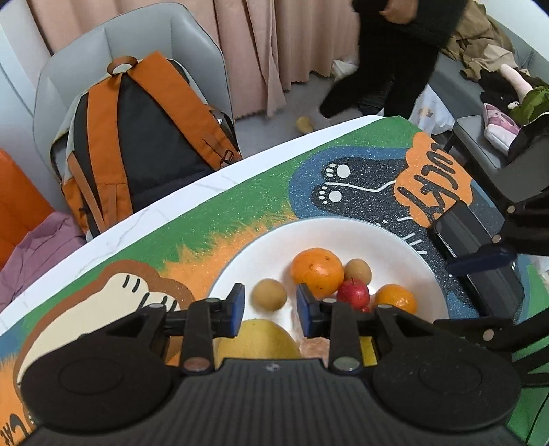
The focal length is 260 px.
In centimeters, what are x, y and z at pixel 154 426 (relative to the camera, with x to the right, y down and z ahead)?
(-2.2, 3.7, 3.3)

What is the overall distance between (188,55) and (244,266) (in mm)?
467

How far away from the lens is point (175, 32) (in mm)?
387

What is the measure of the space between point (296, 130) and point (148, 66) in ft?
3.547

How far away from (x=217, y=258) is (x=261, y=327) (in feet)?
0.340

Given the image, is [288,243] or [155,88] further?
[155,88]

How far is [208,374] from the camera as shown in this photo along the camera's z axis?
55mm

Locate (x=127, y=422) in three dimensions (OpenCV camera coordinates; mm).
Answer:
(-28, 38, 33)

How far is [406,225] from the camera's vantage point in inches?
10.02

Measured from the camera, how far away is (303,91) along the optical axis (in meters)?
1.537

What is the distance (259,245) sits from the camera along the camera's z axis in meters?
0.207

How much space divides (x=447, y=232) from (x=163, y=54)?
1.940 ft

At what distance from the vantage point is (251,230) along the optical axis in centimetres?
25.9

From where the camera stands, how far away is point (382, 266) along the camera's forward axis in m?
0.212

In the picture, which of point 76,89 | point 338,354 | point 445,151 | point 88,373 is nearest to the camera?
point 88,373

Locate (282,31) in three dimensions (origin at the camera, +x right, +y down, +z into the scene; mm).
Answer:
(57, -1104, 1112)

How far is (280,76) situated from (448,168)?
4.726 feet

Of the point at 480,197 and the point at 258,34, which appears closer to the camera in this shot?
the point at 480,197

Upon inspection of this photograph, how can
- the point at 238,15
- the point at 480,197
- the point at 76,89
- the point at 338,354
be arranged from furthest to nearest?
the point at 238,15
the point at 76,89
the point at 480,197
the point at 338,354

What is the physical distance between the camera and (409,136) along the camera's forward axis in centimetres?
31.7

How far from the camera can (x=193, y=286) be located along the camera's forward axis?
0.235m

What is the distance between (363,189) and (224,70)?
39.0cm
